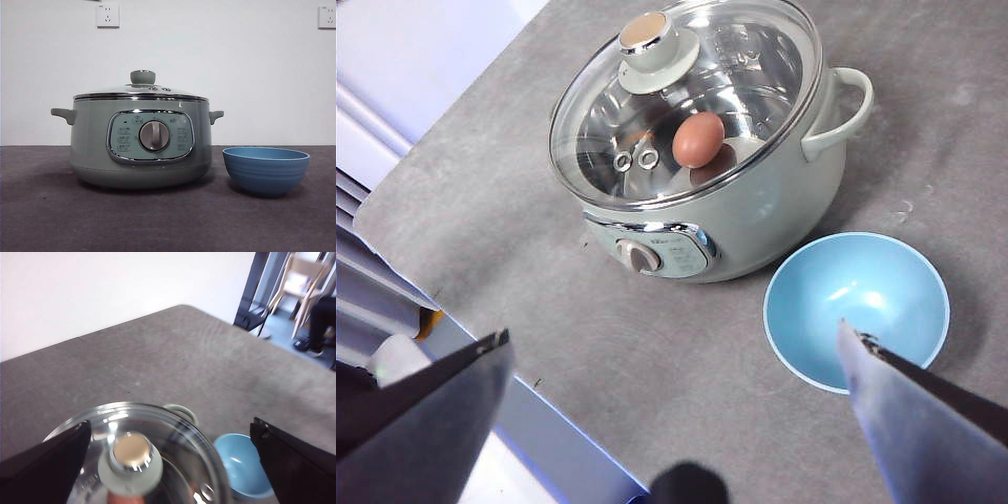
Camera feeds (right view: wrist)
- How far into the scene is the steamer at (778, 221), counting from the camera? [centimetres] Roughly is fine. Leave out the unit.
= 36
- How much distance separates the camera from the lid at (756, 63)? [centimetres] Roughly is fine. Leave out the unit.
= 43
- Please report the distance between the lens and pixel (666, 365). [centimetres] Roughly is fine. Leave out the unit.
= 42
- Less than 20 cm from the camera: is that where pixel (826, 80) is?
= no
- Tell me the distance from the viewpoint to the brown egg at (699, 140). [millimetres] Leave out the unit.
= 426
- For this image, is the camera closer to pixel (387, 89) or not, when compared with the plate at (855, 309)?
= no
